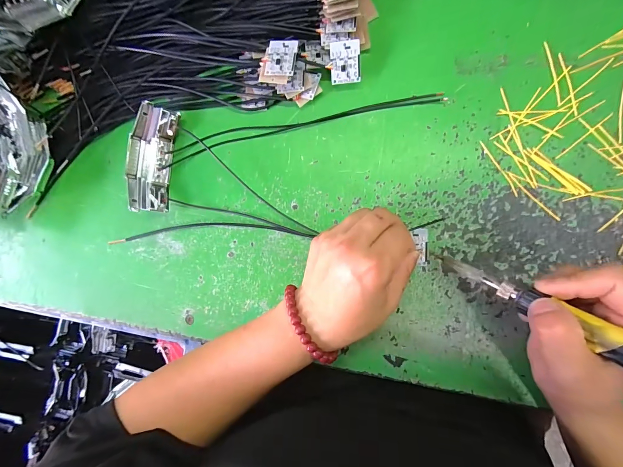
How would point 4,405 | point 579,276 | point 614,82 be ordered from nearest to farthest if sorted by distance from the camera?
1. point 579,276
2. point 614,82
3. point 4,405

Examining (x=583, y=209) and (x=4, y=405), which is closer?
(x=583, y=209)

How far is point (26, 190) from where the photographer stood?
0.312 m

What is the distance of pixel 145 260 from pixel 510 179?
345 mm

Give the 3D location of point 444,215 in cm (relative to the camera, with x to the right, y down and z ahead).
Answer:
(11.5, -1.6, 25.8)

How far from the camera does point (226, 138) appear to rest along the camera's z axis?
28.7cm

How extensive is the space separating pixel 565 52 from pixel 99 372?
797mm

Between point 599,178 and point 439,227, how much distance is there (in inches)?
5.00

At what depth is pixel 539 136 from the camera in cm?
24.5

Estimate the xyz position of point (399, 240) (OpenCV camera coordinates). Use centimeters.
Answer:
(6.2, 0.5, 21.1)

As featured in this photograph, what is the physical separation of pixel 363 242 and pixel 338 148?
0.107 metres

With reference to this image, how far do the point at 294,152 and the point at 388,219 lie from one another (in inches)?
4.45

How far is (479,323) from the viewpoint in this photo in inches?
9.98

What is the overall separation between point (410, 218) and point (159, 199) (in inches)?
9.22

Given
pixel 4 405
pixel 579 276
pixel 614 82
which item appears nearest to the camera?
pixel 579 276

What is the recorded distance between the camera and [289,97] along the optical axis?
0.889ft

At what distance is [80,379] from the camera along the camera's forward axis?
0.548m

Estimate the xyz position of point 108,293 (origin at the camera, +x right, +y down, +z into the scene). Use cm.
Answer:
(-21.0, 6.2, 31.0)

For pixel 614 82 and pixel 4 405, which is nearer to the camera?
pixel 614 82

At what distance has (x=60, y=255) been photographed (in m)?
0.316

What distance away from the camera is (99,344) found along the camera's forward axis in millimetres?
549

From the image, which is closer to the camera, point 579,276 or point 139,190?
point 579,276

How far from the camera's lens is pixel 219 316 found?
28.9 cm
